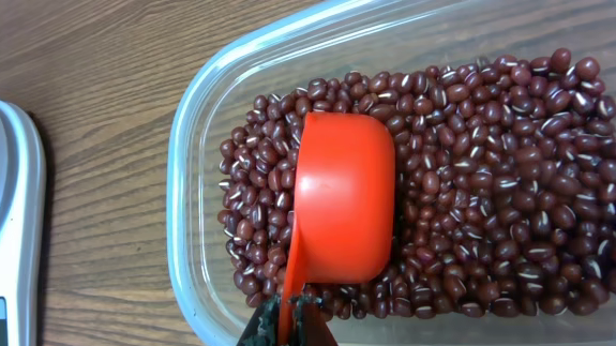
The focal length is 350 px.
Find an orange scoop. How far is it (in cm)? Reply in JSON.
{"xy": [343, 225], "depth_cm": 10.5}
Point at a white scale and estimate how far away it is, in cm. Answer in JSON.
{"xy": [0, 221], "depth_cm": 24.5}
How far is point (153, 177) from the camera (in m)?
0.231
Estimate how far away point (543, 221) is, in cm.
11.0
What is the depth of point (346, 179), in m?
0.105
